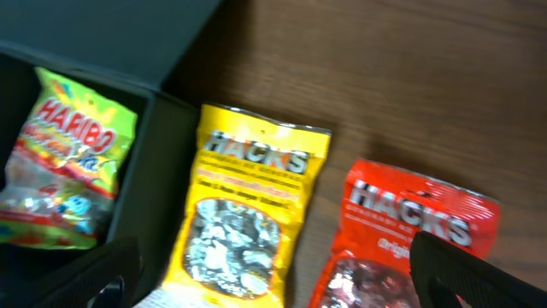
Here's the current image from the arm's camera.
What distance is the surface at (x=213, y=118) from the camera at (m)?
0.245m
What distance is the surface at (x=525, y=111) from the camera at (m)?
0.213m
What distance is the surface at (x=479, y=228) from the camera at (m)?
0.202m
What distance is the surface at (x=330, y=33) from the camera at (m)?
0.245m
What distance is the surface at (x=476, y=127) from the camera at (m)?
0.219m
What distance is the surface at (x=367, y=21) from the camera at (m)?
0.240m
